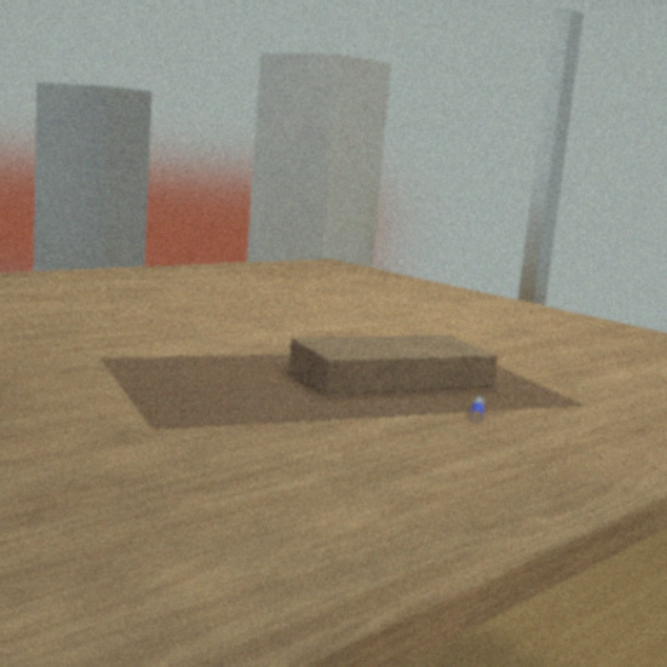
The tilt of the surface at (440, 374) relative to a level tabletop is 90 degrees.
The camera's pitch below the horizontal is 12 degrees.
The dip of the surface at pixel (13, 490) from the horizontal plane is 0 degrees.
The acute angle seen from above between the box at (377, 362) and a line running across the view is 24 degrees.
